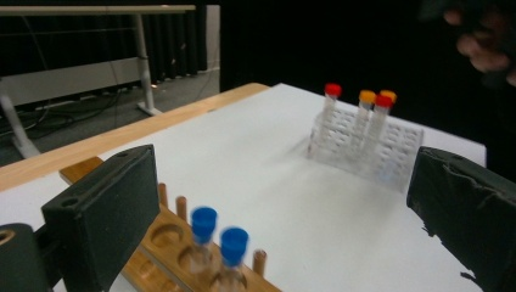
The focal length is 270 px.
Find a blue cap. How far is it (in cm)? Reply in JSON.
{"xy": [203, 214], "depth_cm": 16.2}
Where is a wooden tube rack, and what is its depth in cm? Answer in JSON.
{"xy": [142, 274], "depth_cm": 23.7}
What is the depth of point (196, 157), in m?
0.428
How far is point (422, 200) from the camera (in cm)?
8.1
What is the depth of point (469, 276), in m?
0.279
